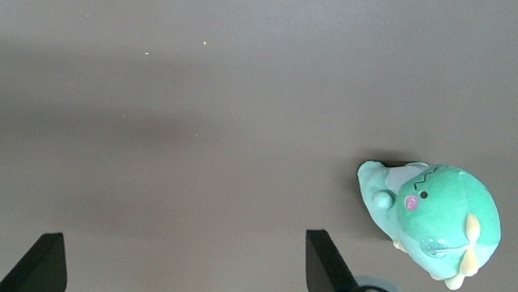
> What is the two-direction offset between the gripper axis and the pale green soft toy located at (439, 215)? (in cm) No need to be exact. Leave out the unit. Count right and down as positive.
[+25, +10]
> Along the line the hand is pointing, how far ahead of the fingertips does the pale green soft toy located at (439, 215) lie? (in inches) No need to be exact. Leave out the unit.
10
